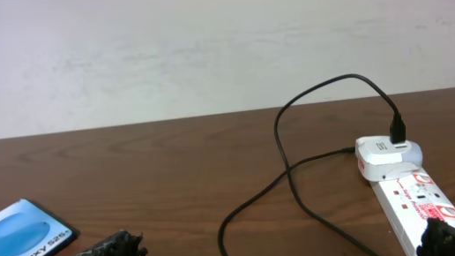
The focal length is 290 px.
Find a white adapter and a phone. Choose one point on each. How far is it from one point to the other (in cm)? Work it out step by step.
White adapter: at (390, 160), depth: about 31.9 cm
Phone: at (31, 234), depth: about 34.9 cm
Gap across the image: about 43.8 cm
Depth gap = 34.9 - 31.9 = 3.0 cm
Straight-line distance = sqrt(gap across the image^2 + depth gap^2) = sqrt(43.8^2 + 3.0^2) = 43.9 cm
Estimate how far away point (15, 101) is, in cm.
60.4
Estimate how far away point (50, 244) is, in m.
0.33
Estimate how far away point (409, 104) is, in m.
0.54
